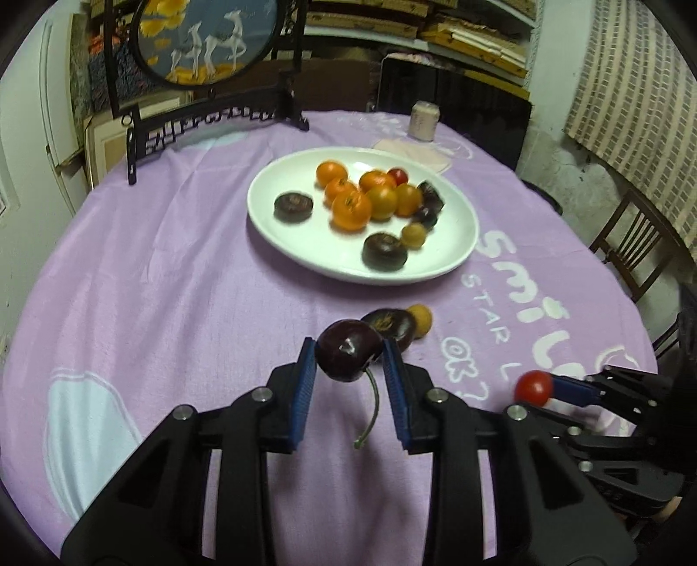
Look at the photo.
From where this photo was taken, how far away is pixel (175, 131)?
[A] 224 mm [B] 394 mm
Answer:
B
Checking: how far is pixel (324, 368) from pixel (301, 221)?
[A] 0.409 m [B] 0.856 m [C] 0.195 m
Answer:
C
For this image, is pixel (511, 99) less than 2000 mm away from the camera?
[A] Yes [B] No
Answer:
A
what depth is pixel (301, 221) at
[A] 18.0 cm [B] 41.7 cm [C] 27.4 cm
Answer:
C
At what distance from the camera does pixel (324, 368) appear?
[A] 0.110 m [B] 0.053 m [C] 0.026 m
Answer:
A
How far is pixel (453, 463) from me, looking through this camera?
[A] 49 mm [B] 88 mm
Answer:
A
